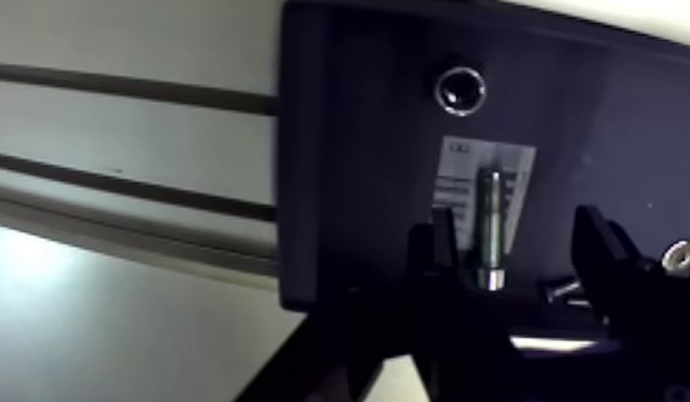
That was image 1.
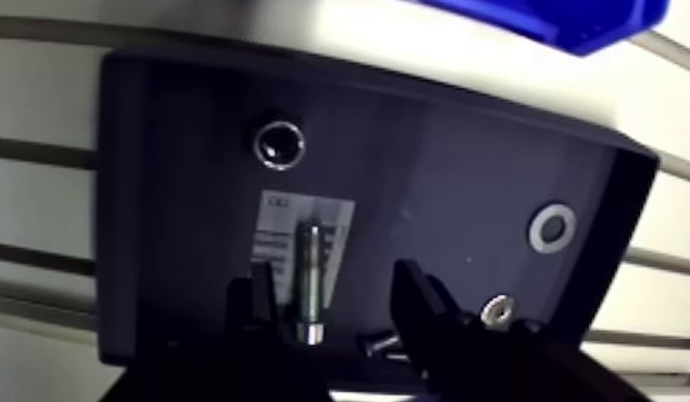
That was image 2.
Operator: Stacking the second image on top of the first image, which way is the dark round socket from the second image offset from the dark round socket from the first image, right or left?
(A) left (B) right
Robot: A
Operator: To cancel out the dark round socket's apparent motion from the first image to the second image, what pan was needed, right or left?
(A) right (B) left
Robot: B
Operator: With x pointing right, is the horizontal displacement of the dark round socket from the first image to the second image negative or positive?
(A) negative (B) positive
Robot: A
